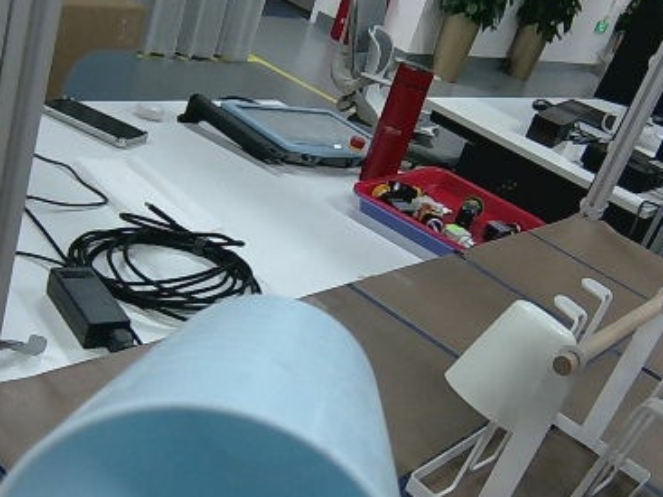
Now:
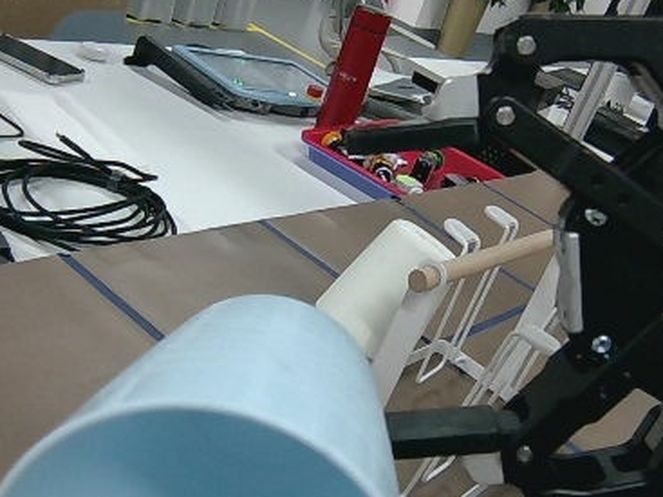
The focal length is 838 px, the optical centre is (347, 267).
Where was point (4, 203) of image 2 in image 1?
[111, 274]
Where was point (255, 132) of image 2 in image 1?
[308, 186]
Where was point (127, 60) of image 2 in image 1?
[180, 118]
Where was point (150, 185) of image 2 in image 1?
[236, 250]
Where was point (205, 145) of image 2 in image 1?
[266, 202]
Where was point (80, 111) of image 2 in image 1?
[152, 174]
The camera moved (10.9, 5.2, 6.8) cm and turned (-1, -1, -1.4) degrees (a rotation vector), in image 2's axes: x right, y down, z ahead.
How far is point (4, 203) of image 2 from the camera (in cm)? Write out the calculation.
Match in image 1: (111, 274)
Lens distortion: small
Without the rotation = (111, 274) rotated by (1, 1, 1.4) degrees = (127, 254)
Shift in x = 127 − 4 = 123 px
Pixels from centre = 127 − 347 = -220 px
Depth = (focal length × move right − pixels from centre × move ahead) ÷ shift = (838 × 10.9 − (-220) × 6.8) ÷ 123 = (9134.2 − (-1496)) ÷ 123 = 10630.2 ÷ 123 = 86.4 cm
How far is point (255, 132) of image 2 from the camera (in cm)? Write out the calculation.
Match in image 1: (308, 186)
Lens distortion: small
Without the rotation = (308, 186) rotated by (1, 1, 1.4) degrees = (325, 171)
Shift in x = 325 − 255 = 70 px
Pixels from centre = 325 − 347 = -22 px
Depth = (focal length × move right − pixels from centre × move ahead) ÷ shift = (838 × 10.9 − (-22) × 6.8) ÷ 70 = (9134.2 − (-149.6)) ÷ 70 = 9283.8 ÷ 70 = 132.6 cm
